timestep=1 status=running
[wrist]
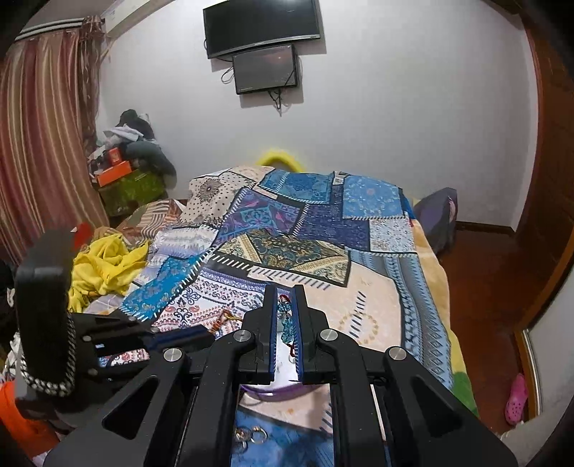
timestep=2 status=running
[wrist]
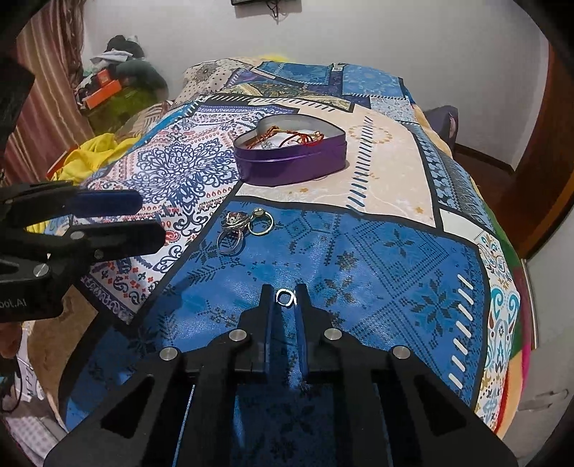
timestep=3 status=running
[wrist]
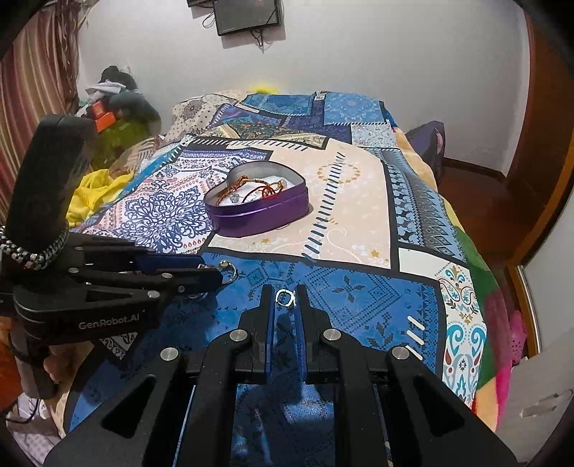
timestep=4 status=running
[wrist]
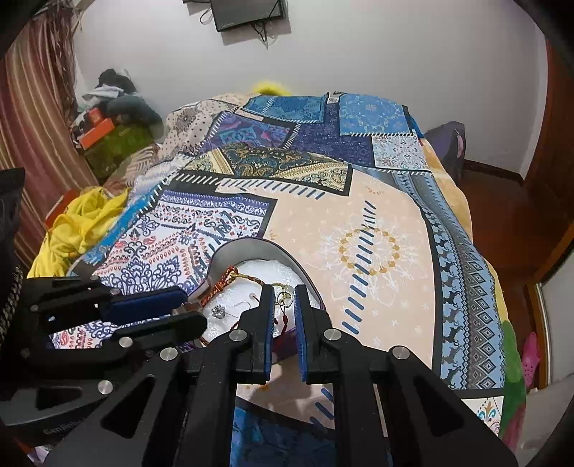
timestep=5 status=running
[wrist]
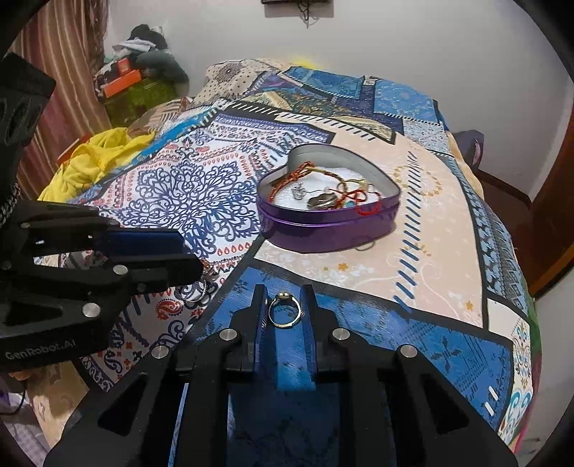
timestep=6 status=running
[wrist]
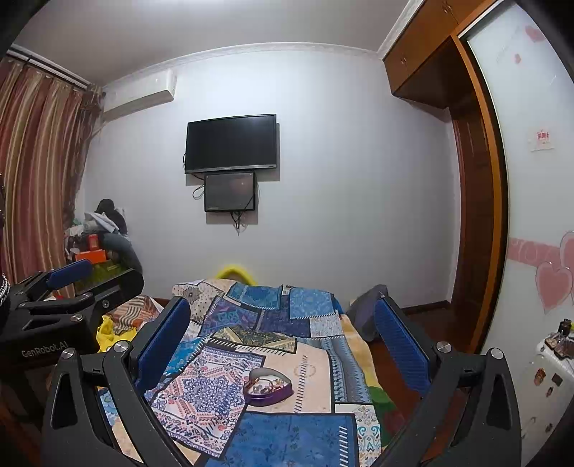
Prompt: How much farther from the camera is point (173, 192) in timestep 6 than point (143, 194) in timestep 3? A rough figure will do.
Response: 1.4 m

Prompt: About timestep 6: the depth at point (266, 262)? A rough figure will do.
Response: 1.7 m

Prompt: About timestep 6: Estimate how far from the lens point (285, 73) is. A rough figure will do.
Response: 1.5 m

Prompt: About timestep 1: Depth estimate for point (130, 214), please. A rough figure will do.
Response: 1.4 m

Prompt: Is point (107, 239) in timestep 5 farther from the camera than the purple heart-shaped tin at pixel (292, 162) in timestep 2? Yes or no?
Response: no

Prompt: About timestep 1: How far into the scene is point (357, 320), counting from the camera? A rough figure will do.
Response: 0.3 m

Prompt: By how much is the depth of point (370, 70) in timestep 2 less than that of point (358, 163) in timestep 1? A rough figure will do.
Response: 0.8 m

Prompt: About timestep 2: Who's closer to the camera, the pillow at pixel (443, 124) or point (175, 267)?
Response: point (175, 267)

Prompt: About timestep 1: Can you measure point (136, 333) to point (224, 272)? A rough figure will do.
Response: 0.2 m

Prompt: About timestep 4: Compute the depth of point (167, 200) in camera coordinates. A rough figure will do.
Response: 0.3 m

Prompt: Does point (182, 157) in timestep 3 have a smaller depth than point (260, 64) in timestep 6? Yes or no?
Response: yes

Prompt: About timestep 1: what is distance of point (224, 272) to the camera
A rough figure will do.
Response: 0.4 m

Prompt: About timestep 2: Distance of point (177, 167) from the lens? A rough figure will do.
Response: 0.2 m

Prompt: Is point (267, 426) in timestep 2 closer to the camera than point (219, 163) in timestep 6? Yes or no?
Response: yes

